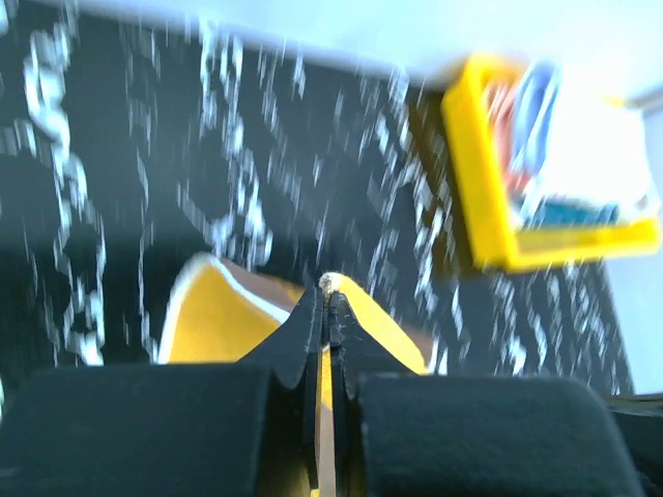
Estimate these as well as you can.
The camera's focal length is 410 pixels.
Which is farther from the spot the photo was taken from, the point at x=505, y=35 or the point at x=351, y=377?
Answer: The point at x=505, y=35
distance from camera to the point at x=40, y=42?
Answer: 29.9cm
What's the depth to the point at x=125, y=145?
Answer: 31.4cm
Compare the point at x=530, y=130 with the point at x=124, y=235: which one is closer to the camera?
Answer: The point at x=124, y=235
